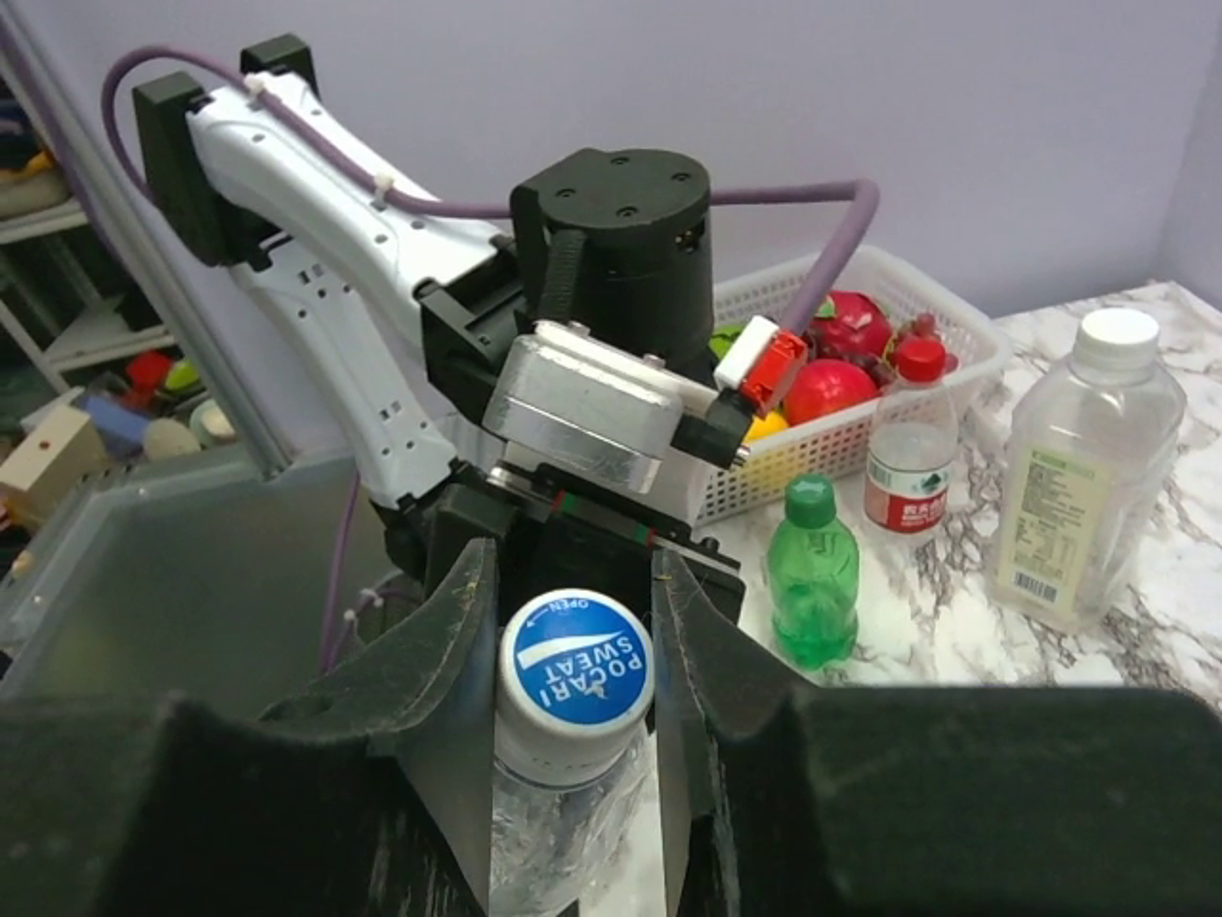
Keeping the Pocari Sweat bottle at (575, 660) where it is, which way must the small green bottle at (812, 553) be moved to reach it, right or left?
Left.
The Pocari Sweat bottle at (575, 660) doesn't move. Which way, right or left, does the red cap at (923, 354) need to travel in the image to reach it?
Left.
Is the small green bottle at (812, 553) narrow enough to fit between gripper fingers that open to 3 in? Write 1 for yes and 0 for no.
1
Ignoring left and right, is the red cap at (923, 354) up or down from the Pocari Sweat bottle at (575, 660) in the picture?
Up.
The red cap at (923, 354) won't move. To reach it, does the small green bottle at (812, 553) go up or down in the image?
Up.
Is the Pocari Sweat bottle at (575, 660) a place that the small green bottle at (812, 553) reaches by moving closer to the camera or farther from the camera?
Closer.
